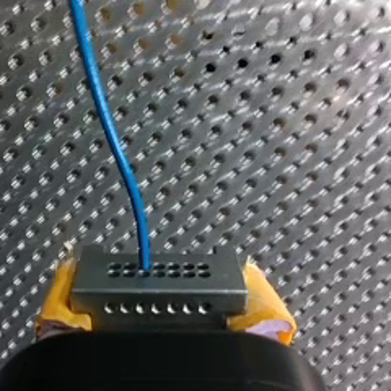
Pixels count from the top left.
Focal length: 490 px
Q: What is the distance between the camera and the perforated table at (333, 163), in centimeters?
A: Approximately 33.8 cm.
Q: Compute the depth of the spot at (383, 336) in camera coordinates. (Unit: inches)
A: Approximately 15.6 in.
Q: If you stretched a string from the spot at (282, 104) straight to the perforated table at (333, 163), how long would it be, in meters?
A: Straight line: 0.054 m.
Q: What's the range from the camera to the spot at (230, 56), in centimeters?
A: The camera is 30.8 cm from the spot at (230, 56).
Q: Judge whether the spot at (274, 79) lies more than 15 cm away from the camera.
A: yep
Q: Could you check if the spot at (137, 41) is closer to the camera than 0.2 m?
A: nope
